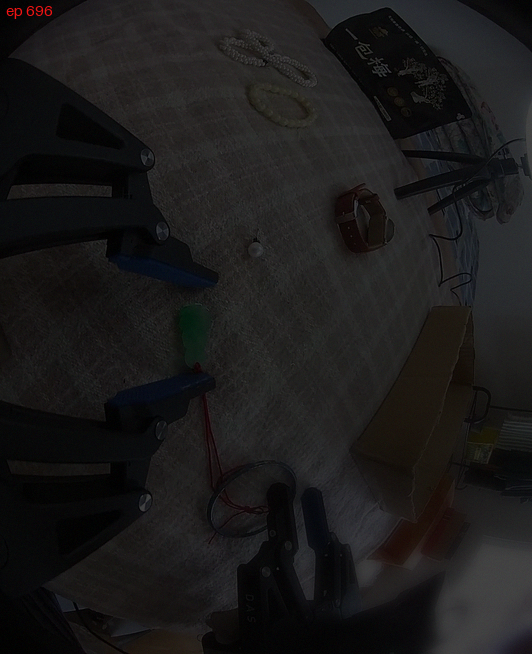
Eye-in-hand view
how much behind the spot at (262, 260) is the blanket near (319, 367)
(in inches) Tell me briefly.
1.2 inches, approximately.
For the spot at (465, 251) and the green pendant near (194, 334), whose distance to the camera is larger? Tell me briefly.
The spot at (465, 251) is further away.
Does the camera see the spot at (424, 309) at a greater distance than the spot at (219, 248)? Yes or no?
Yes
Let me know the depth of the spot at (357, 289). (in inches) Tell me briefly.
7.7 inches from the camera.
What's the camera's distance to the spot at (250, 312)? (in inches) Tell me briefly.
Roughly 5.4 inches.
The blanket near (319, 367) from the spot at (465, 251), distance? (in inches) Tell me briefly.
Roughly 33.9 inches in a straight line.
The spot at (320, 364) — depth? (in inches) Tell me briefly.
Around 6.7 inches.
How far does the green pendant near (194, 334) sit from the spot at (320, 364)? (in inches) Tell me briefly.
It comes to 3.6 inches.
